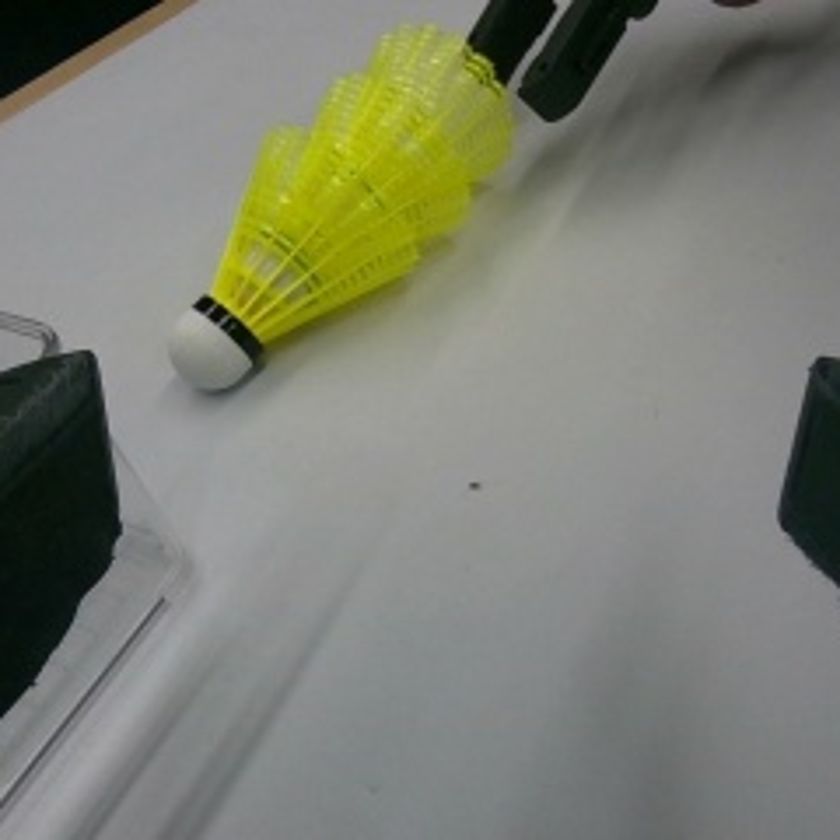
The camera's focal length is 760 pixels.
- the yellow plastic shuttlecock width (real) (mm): 61
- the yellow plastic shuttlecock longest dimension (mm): 147
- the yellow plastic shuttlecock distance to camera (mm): 245
